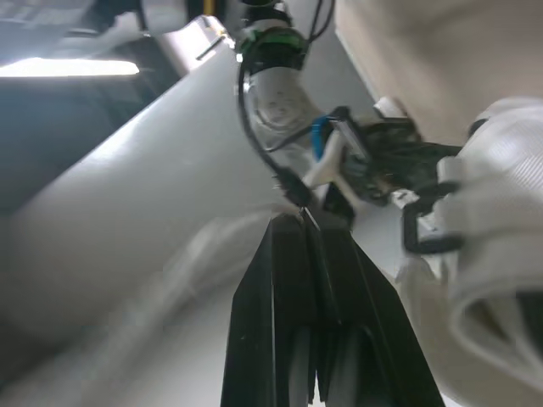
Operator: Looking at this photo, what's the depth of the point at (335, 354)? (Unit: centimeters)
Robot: 6.1 cm.
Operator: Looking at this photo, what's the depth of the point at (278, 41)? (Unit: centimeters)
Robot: 32.4 cm.
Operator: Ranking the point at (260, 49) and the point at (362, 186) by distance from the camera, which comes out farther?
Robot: The point at (260, 49).
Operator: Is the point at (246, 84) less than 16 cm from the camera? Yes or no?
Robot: No.
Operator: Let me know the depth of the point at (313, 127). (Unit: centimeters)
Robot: 25.8 cm.
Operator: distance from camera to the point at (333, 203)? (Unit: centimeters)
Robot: 23.1 cm.
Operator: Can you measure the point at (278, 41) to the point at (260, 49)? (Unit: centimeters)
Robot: 1.9 cm.
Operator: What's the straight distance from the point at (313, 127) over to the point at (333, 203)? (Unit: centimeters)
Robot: 6.6 cm.
